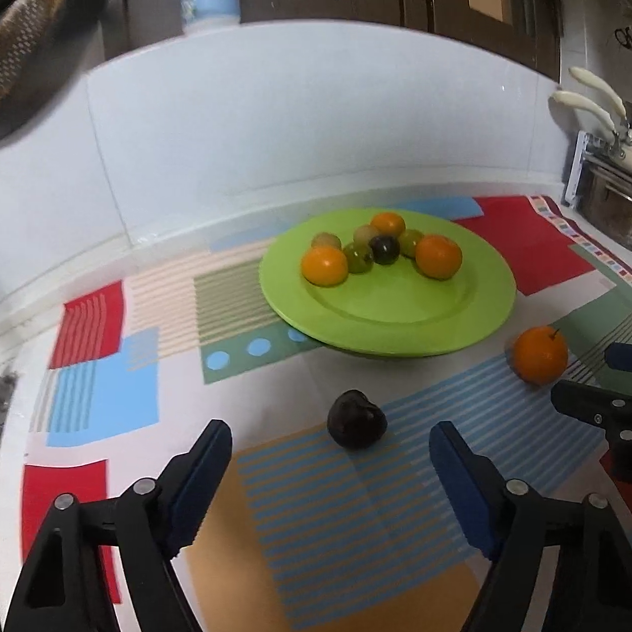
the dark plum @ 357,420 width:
3 cm.
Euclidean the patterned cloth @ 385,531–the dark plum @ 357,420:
6 cm.
